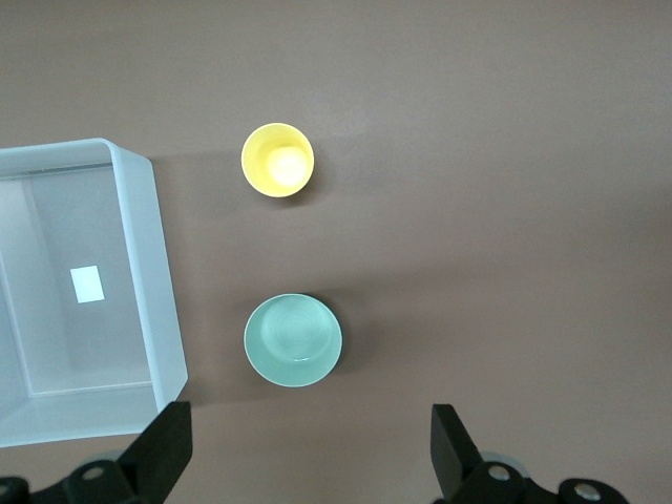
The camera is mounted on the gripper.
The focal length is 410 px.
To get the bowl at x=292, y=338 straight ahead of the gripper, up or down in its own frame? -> down
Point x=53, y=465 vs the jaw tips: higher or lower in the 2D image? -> lower
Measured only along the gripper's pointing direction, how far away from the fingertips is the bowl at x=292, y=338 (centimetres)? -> 36.0 cm
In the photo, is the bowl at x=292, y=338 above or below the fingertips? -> above
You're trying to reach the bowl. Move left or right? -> left
